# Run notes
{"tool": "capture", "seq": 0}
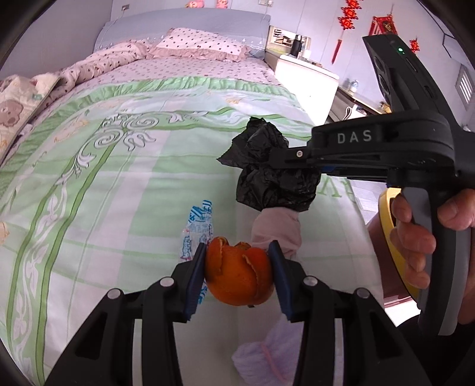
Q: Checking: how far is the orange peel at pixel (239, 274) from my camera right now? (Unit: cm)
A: The depth is 9.6 cm.
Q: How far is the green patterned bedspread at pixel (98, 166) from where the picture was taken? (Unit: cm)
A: Around 23.6 cm.
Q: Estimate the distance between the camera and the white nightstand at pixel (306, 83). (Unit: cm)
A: Roughly 95.3 cm.
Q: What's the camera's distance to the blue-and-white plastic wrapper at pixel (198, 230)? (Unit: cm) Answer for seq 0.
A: Around 14.2 cm.
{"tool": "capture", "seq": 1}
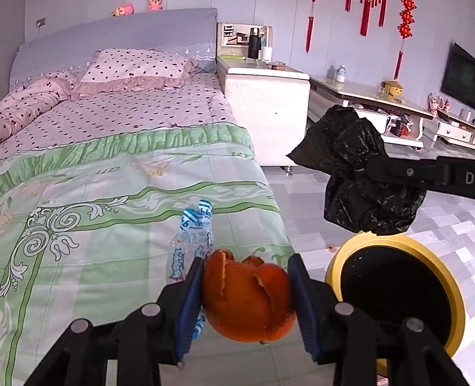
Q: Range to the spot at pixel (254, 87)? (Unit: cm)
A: 117.4 cm from the camera.
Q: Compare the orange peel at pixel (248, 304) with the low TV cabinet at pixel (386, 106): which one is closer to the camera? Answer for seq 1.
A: That's the orange peel.
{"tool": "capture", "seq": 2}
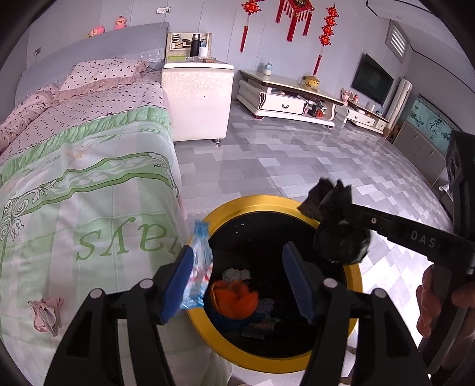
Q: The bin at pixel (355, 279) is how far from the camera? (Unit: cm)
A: That's 22.9 cm.
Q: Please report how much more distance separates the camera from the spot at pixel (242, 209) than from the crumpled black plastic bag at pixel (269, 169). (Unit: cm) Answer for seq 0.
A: 6.6 cm farther.
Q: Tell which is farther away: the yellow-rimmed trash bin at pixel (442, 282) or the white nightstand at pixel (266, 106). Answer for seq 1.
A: The white nightstand, it's more distant.
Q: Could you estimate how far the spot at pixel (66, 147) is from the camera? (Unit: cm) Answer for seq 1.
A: Depth: 70.3 cm.
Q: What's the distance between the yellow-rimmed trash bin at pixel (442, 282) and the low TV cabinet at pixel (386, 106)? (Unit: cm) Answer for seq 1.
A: Best guess: 199.7 cm.
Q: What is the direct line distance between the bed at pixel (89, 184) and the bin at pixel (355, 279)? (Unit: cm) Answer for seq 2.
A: 52.3 cm
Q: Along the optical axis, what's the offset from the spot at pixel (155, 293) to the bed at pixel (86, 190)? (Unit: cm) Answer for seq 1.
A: Roughly 19.6 cm farther from the camera.
